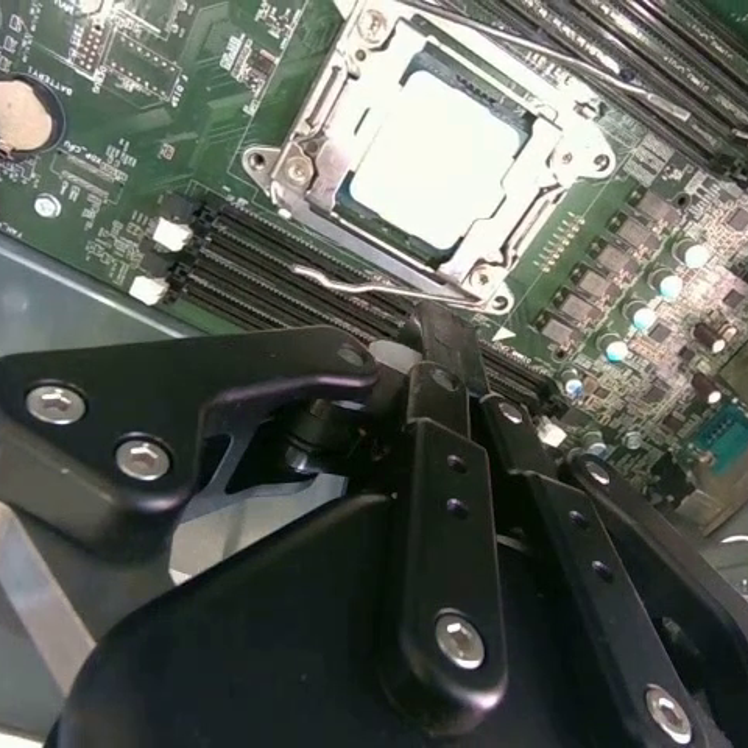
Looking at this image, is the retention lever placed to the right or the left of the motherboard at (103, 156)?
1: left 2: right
2
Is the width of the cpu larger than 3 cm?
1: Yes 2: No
1
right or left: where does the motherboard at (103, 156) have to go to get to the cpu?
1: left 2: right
2
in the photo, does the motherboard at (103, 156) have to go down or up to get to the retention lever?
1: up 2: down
2
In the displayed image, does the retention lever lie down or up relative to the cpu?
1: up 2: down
2
